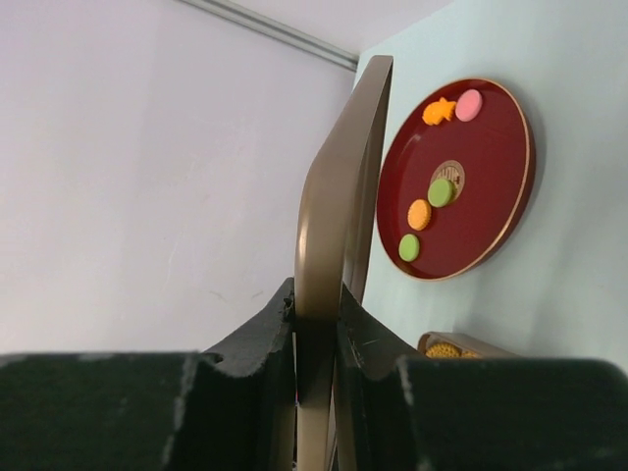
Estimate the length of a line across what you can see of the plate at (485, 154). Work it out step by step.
Physical span ≈ 29.0 cm
Edge pixels: (409, 274), (502, 87)
Apparent span = sqrt((502 - 409)^2 + (274 - 87)^2) = 209 px
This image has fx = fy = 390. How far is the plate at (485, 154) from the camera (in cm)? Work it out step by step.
Depth = focal length * physical span / apparent span = 390 * 29.0 / 209 = 54.1 cm
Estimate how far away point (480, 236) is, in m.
0.50
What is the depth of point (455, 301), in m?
0.53
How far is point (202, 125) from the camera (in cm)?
82.7
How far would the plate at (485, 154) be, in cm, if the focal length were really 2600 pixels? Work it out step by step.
Depth = focal length * physical span / apparent span = 2600 * 29.0 / 209 = 360.8 cm
